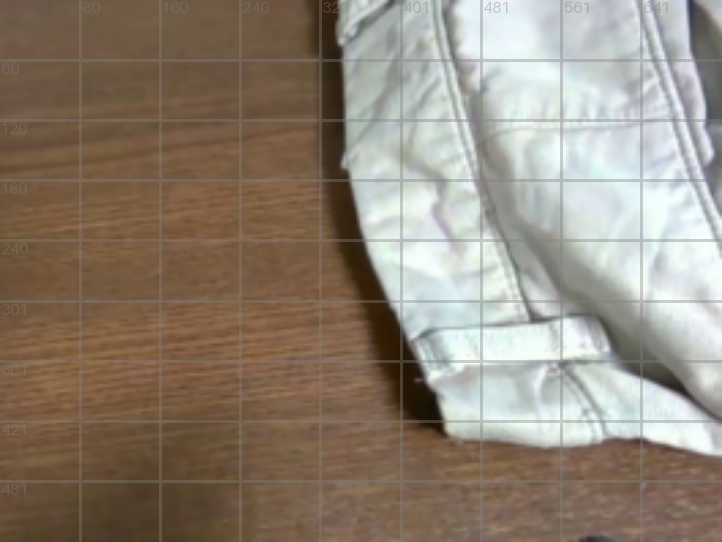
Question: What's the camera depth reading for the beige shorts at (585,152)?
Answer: 211 mm

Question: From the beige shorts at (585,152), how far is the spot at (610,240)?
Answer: 27 mm

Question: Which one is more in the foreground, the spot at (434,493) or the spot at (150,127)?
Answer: the spot at (434,493)

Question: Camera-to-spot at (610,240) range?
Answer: 200 mm

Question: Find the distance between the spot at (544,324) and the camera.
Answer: 207 mm

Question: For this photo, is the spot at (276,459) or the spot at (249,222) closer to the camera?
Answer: the spot at (276,459)

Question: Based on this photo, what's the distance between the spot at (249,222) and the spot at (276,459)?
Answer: 79 mm

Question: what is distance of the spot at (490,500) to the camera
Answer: 195 mm

